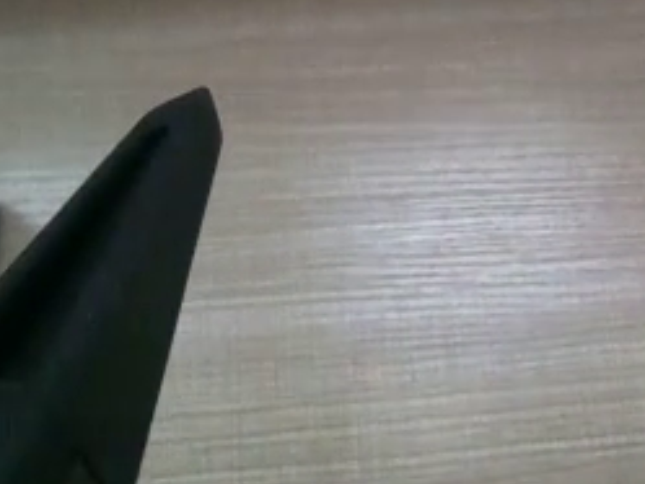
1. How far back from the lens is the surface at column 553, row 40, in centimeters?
Roughly 36.7 centimeters from the viewpoint.
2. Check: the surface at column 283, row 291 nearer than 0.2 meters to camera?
No
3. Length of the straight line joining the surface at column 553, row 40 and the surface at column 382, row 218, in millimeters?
Best guess: 113 millimeters.
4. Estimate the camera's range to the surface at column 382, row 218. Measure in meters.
I'd say 0.356 meters.
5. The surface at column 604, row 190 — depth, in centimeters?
Roughly 34.8 centimeters from the viewpoint.
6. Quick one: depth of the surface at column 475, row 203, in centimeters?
I'd say 35.3 centimeters.
